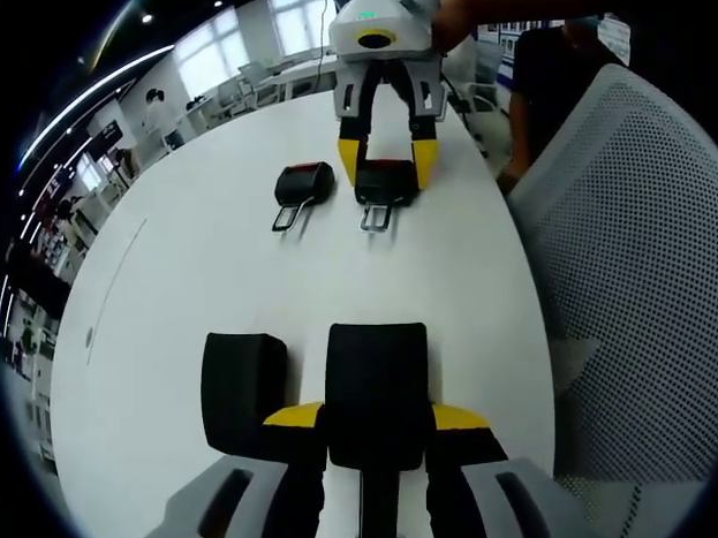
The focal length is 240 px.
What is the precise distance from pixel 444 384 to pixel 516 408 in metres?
0.05

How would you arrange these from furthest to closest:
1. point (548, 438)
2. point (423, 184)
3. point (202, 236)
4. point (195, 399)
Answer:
point (202, 236) > point (423, 184) > point (195, 399) > point (548, 438)

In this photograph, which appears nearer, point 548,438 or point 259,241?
point 548,438

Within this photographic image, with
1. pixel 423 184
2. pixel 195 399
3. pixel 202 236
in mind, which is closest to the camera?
pixel 195 399

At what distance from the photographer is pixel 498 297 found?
0.15 m

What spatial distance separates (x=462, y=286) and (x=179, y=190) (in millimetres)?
470

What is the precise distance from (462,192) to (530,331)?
5.49 inches

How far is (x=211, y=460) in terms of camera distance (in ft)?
0.37

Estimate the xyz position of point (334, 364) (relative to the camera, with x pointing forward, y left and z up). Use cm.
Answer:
(10.8, 1.2, -4.4)

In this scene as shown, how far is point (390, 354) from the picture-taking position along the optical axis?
0.349 ft

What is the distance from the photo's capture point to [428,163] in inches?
7.80

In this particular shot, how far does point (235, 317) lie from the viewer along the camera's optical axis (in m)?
0.17

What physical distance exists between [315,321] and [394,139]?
24.7 centimetres

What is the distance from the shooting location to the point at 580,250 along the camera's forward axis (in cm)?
12.9

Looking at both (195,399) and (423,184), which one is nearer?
(195,399)

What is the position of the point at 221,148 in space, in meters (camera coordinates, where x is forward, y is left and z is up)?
(0.409, 0.287, 0.255)

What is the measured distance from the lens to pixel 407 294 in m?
0.16

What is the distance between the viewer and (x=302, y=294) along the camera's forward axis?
0.18 metres

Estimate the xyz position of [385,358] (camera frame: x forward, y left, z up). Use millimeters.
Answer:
(105, -12, -41)

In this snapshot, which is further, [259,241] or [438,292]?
[259,241]

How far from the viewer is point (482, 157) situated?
241 mm

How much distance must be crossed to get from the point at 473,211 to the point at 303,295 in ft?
0.52

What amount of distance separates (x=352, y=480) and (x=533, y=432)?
0.11 metres
